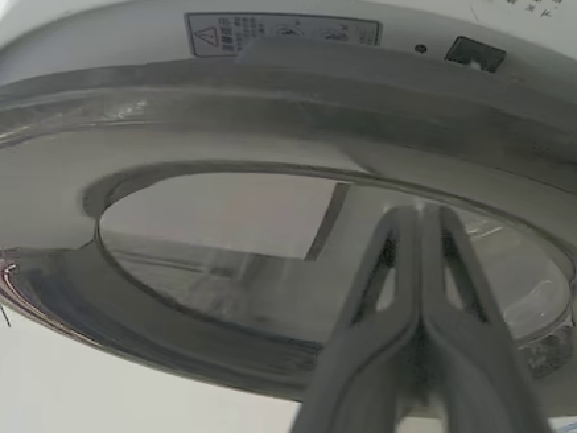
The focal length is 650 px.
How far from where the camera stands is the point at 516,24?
0.197 meters

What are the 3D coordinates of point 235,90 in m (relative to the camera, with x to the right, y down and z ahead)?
(-0.017, -0.040, 0.211)

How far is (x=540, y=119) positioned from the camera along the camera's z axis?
20.4 cm

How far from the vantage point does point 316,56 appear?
217 mm

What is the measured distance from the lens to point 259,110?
8.28 inches

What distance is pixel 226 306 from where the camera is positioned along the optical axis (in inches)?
20.59

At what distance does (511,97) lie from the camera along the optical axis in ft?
0.684

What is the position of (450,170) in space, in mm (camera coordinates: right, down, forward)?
(53, -14, 210)

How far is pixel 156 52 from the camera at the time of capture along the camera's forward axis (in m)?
0.245

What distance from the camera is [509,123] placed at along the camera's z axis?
7.98 inches

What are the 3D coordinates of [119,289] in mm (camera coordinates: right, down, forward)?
(-111, 47, 475)

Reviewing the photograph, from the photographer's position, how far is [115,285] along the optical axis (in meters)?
0.469
